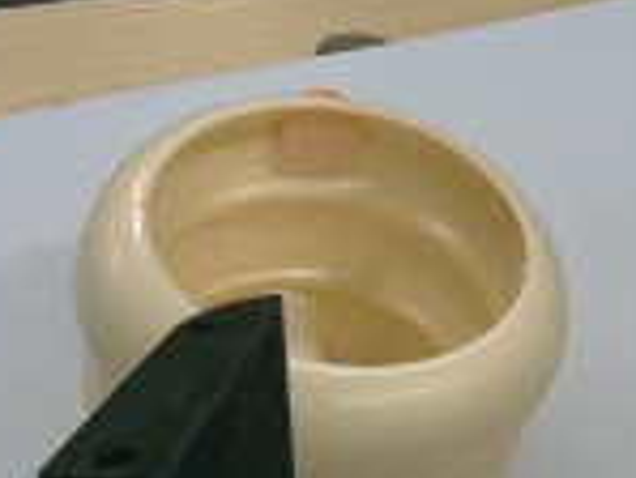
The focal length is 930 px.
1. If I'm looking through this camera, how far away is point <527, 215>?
20.6 centimeters
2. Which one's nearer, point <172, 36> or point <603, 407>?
Point <603, 407>
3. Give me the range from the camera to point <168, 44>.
45.8 centimeters
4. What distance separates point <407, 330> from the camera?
25.2 centimeters
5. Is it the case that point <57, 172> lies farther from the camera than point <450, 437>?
Yes
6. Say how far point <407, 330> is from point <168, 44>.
25.2 centimeters
